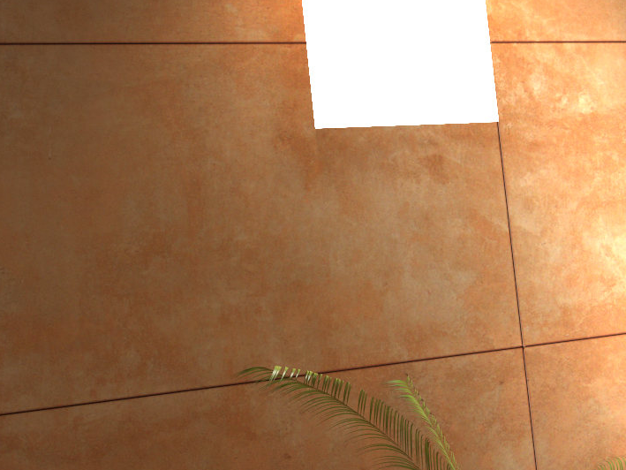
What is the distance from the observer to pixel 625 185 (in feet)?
8.37

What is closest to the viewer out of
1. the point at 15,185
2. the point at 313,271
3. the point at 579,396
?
the point at 15,185

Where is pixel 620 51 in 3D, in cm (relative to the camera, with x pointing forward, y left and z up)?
(260, -103, 62)

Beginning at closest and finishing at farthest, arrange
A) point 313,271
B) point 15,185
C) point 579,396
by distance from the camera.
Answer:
1. point 15,185
2. point 313,271
3. point 579,396

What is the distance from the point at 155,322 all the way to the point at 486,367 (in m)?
1.00

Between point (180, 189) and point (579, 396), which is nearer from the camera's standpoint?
point (180, 189)

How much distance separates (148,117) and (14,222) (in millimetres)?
454

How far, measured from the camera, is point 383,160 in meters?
2.37

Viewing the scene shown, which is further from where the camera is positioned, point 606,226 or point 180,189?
point 606,226

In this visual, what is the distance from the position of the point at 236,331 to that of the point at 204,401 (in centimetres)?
21

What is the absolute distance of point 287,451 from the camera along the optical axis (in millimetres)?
2206

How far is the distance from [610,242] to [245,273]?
1.20 metres

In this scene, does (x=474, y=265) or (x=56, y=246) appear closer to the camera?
(x=56, y=246)

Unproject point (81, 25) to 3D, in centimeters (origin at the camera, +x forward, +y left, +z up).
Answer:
(222, 63, 57)

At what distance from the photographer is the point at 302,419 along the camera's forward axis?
2.23 meters

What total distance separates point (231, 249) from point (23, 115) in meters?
0.65

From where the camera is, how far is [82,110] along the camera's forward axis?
2.19 metres

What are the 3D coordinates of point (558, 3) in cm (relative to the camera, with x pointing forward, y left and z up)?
(257, -81, 76)

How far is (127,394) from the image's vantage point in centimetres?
213

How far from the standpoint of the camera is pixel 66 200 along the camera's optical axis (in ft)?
7.07

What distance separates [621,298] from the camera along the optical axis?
8.21 feet

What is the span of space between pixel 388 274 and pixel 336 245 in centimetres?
18

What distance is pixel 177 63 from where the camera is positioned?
7.42ft
